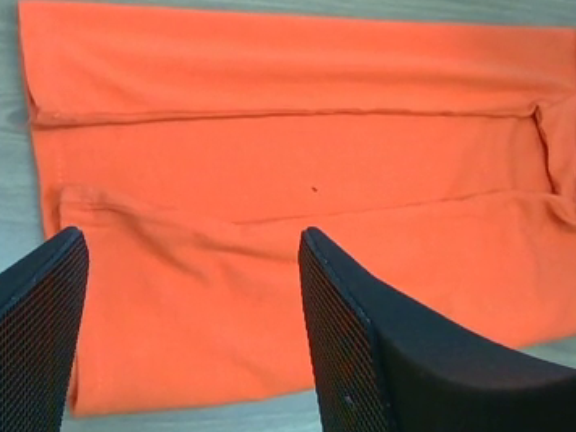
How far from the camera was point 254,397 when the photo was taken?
35.7 centimetres

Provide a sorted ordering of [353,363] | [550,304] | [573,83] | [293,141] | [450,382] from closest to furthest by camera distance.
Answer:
[450,382] < [353,363] < [293,141] < [550,304] < [573,83]

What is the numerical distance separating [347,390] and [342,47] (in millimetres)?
372

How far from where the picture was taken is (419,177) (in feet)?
1.458

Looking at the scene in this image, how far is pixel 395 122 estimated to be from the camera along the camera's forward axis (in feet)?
1.473

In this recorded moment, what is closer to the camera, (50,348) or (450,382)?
(450,382)

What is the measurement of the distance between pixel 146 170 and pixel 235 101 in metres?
0.076

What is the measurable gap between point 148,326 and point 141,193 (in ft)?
0.245

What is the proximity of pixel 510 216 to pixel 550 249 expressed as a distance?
38mm

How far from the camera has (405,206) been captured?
43.1cm

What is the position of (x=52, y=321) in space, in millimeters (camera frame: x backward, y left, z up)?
(-115, 44, -19)

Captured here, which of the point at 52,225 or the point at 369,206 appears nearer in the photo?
the point at 52,225

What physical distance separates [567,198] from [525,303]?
0.094 meters

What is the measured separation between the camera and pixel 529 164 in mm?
489

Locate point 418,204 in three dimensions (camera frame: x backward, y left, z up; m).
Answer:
(-0.435, -0.086, 0.008)

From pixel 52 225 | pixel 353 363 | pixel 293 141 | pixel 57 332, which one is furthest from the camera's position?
pixel 293 141

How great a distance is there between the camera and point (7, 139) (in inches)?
13.19

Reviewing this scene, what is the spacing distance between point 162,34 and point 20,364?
32.4cm

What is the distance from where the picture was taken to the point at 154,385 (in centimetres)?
33.4

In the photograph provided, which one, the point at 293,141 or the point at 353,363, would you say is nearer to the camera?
the point at 353,363

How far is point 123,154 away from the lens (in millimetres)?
359

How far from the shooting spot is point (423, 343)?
0.278ft

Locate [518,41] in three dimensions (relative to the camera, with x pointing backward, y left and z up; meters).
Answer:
(-0.518, -0.184, 0.141)
